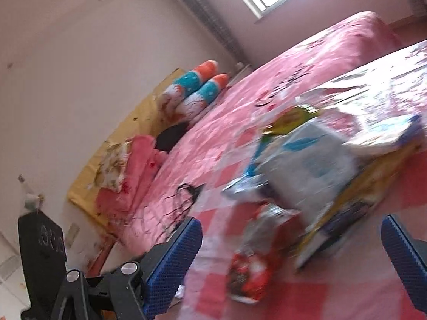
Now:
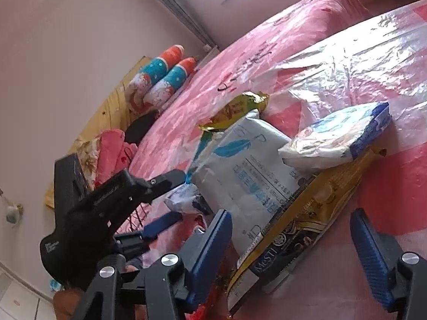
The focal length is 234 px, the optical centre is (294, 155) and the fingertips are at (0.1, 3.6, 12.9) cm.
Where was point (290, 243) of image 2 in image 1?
[352, 210]
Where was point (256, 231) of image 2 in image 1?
[323, 204]
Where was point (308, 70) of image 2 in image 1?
[352, 89]
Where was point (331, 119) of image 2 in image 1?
[379, 125]
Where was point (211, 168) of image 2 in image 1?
[281, 160]
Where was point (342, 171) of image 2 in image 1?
[392, 158]
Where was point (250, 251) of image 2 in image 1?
[319, 219]
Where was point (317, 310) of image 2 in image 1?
[371, 262]
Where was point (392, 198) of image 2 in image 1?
[425, 178]
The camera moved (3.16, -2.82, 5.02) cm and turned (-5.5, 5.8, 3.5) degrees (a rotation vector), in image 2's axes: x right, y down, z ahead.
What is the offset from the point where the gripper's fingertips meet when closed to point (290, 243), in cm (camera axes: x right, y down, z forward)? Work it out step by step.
In image 1: (352, 210)
Lens distortion: small
With the camera's turn undone = (352, 210) rotated by (5.5, -5.8, -3.5) degrees = (329, 183)
Shift in y = 183 − 243 = -60 px
Pixels from centre = 183 − 155 = 28 px
Depth = (focal length × move down − pixels from centre × move ahead) / shift = (234 × (-2.82) − 28 × 5.02) / (-60) = (-659.88 − 140.56) / (-60) = -800.44 / (-60) = 13.3 cm
Right of the camera ≈ -0.2 cm
Down from the camera ≈ 5.3 cm
From the fingertips = (right, down, depth) − fingertips = (-0.2, 5.3, 13.3) − (0.1, 3.6, 12.9) = (-0.3, 1.7, 0.4) cm
Is that point where the fingertips would close? maybe
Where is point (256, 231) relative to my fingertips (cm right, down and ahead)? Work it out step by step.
In image 1: (323, 204)
Lens distortion: small
With the camera's turn undone = (323, 204) rotated by (5.5, -5.8, -3.5) degrees = (301, 180)
Shift in y = 180 − 231 = -51 px
Pixels from centre = 180 − 155 = 25 px
Depth = (focal length × move down − pixels from centre × move ahead) / shift = (234 × (-2.82) − 25 × 5.02) / (-51) = (-659.88 − 125.5) / (-51) = -785.38 / (-51) = 15.4 cm
Right of the camera ≈ -2.6 cm
Down from the camera ≈ 5.3 cm
From the fingertips = (right, down, depth) − fingertips = (-2.6, 5.3, 15.4) − (0.1, 3.6, 12.9) = (-2.7, 1.7, 2.5) cm
Is that point where the fingertips would close? no
